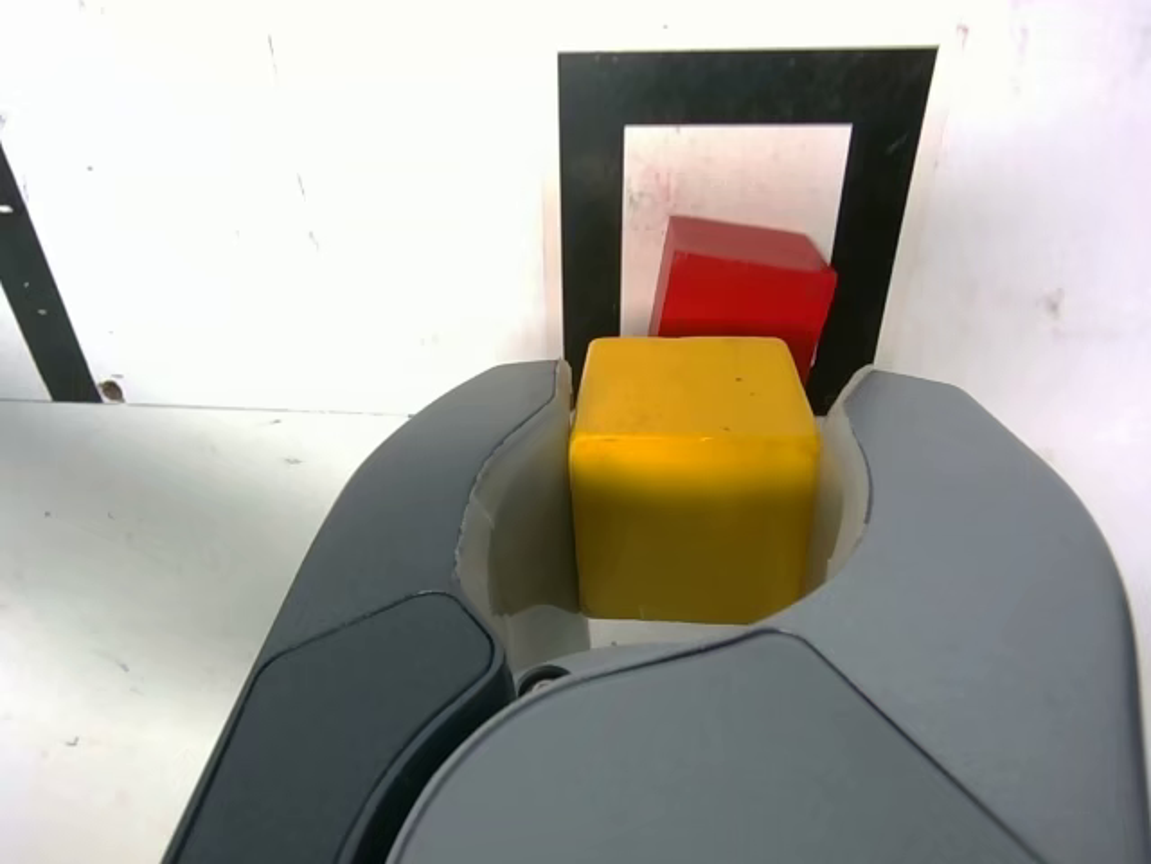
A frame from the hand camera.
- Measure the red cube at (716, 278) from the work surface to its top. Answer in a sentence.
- Its top is 4 cm up.
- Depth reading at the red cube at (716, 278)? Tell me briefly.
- 17 cm.
